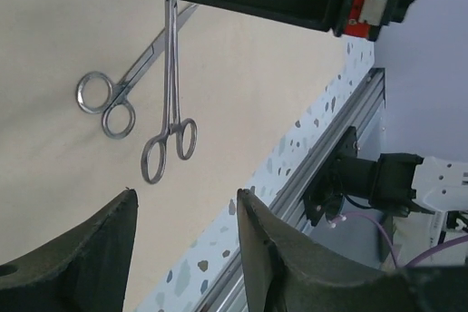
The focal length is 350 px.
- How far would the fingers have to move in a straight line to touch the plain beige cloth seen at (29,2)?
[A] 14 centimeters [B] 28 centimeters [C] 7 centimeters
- [A]
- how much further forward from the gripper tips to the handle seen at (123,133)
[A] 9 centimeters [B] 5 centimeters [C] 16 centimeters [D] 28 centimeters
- [A]
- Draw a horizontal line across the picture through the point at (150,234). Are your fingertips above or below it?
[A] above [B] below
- [A]
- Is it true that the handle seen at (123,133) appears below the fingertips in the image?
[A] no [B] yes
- [A]
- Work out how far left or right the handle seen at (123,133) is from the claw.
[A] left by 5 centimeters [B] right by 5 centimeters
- [A]
